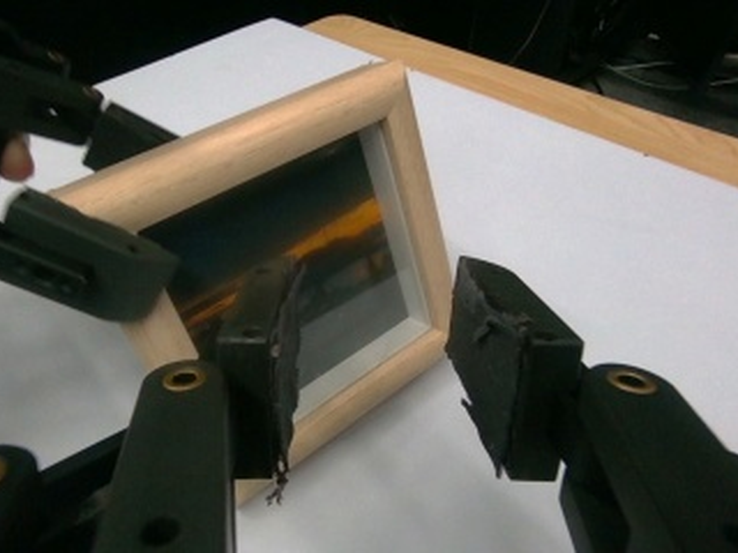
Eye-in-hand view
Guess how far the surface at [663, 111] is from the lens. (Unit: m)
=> 1.551 metres
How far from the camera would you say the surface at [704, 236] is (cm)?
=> 28.6 centimetres
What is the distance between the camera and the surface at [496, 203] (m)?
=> 0.309 metres
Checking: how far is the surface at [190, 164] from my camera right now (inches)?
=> 5.4 inches
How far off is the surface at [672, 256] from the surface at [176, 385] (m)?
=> 0.279 metres
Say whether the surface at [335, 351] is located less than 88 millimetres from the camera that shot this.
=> no
